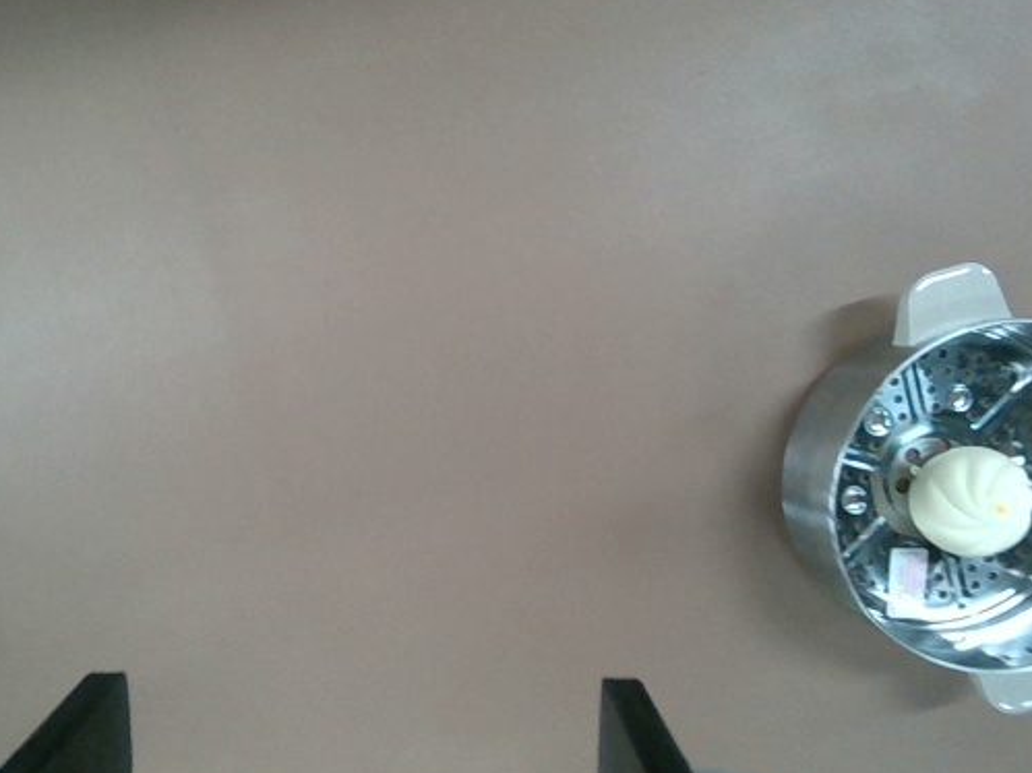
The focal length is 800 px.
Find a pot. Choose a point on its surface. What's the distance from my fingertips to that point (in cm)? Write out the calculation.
Where the fingertips would meet: at (372, 697), depth ≈ 16.4 cm
Pot: at (931, 466), depth ≈ 57.4 cm
Ahead = object depth - fingertip depth = 57.4 - 16.4 = 41.0 cm
Right of the fingertips ≈ 37.7 cm
Down from the fingertips ≈ -1.7 cm
Distance = sqrt(ahead^2 + right^2 + down^2) = sqrt(41.0^2 + 37.7^2 + (-1.7)^2) = 55.7 cm
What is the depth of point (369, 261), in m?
0.578
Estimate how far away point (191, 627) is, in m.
0.606
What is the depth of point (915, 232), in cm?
57.6
